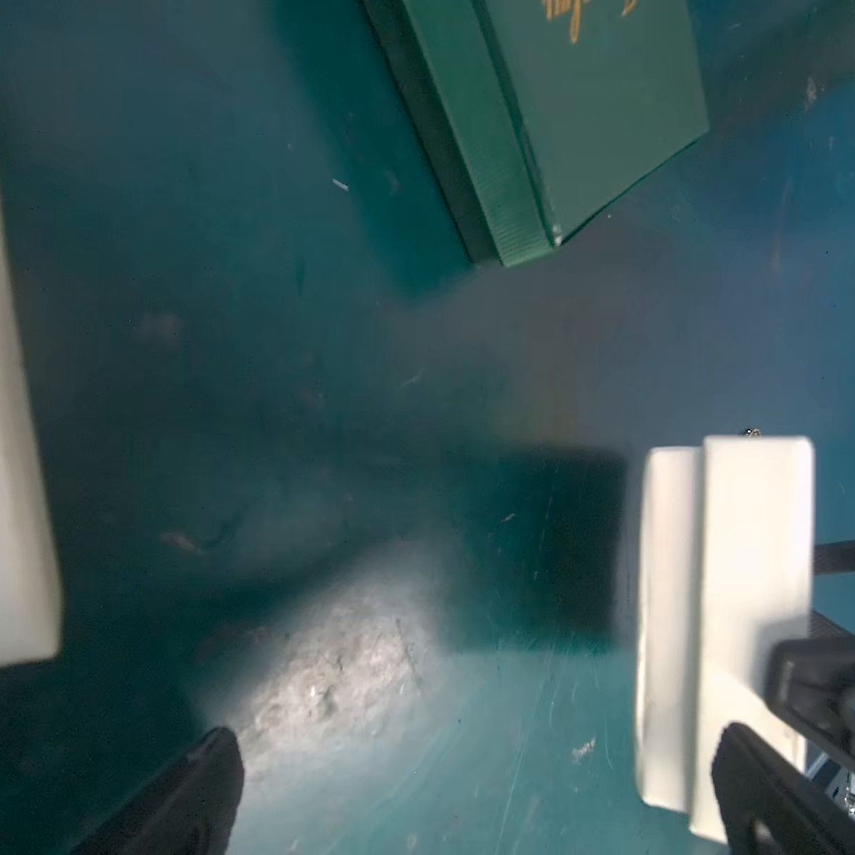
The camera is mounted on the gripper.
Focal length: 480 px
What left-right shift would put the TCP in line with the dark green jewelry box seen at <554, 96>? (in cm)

1.7 cm to the right

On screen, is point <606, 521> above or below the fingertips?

above

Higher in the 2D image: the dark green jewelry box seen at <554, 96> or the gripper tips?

the dark green jewelry box seen at <554, 96>

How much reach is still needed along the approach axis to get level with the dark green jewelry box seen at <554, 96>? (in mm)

63 mm

